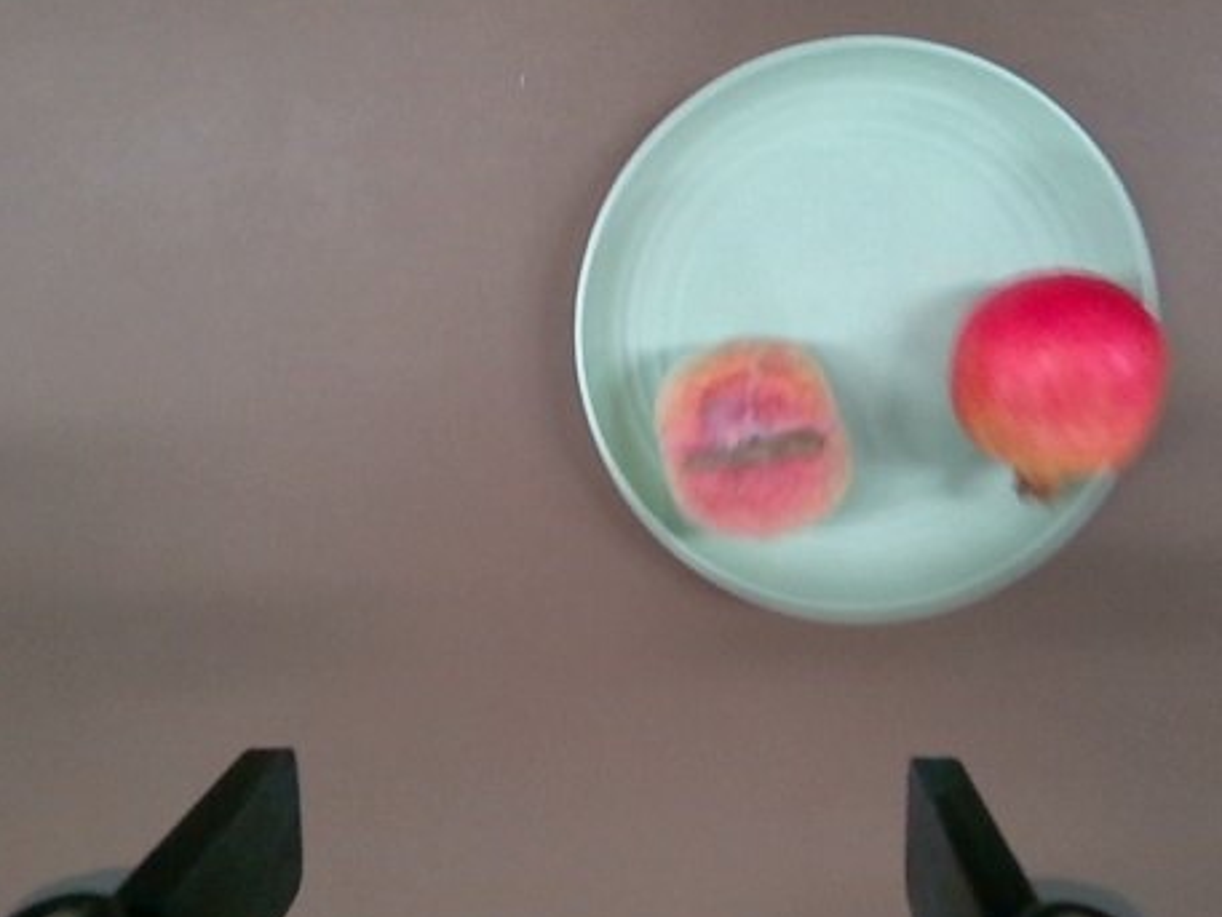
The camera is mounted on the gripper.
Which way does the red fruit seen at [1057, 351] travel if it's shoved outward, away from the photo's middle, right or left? Right.
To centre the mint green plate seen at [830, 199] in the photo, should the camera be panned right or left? Right.
